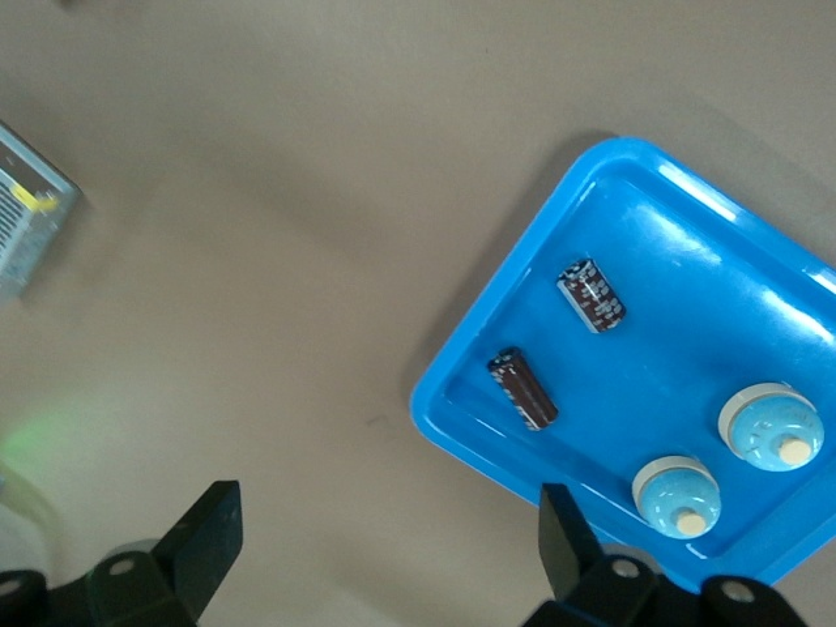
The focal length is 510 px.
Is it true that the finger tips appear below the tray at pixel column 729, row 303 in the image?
yes
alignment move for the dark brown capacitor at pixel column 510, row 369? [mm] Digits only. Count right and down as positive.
75, -7
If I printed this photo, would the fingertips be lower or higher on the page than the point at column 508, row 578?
higher
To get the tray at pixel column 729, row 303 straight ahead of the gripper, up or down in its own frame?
up
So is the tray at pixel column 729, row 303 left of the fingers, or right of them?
right
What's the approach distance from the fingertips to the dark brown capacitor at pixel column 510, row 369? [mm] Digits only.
211
